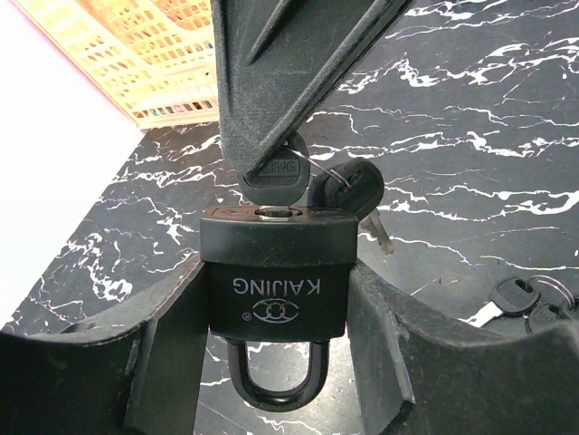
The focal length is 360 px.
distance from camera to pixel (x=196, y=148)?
19.0 inches

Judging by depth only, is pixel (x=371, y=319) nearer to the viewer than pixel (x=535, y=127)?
yes

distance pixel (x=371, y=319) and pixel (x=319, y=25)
3.3 inches

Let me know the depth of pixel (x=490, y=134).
11.1 inches

